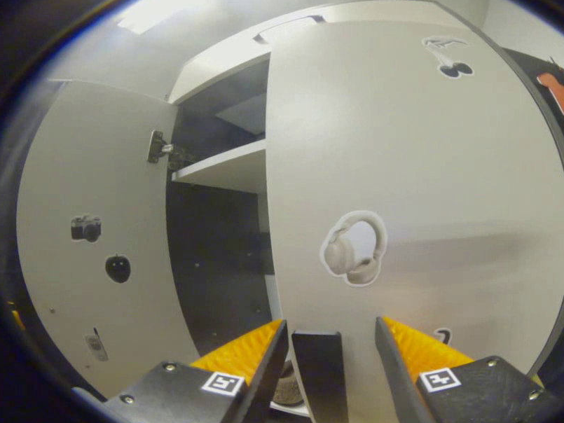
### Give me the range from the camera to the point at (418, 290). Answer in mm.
114

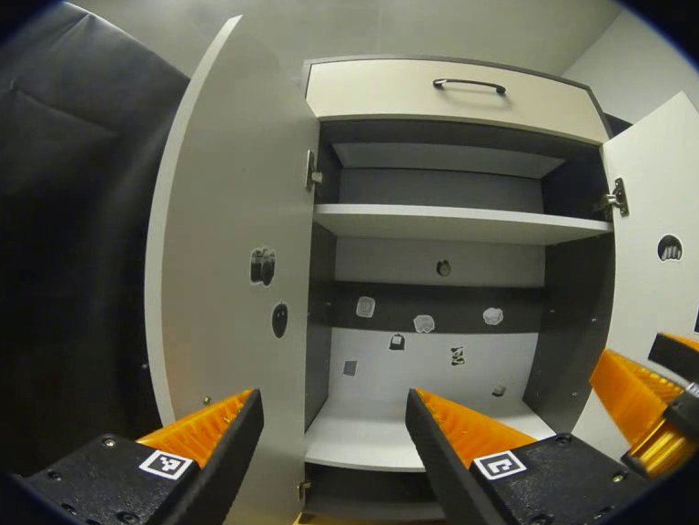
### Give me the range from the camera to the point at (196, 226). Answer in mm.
157

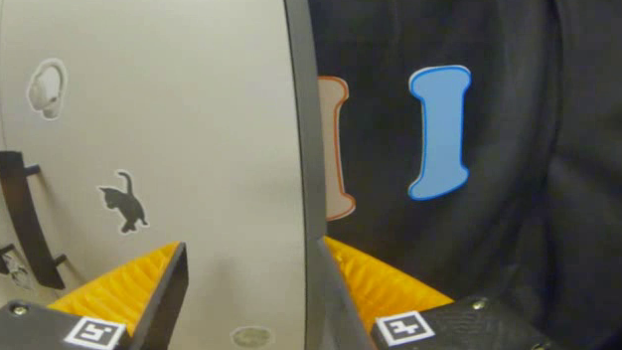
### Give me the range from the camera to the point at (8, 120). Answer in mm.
161

